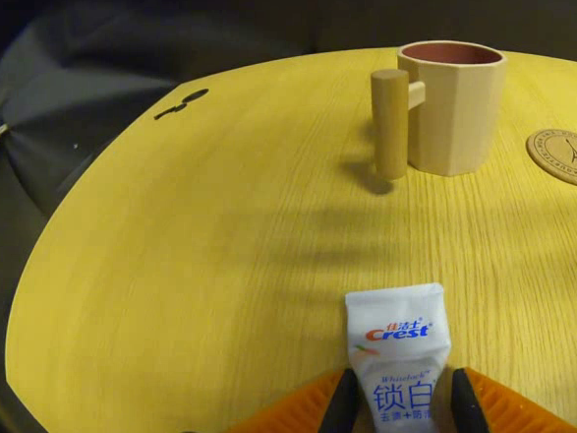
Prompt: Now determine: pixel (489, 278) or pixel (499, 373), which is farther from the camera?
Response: Pixel (489, 278)

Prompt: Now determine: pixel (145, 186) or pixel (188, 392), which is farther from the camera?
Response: Pixel (145, 186)

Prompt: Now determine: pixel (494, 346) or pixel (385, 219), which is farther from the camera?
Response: Pixel (385, 219)

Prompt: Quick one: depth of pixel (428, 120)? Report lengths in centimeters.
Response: 19.1 cm

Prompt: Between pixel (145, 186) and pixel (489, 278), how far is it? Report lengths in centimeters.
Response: 36.1 cm

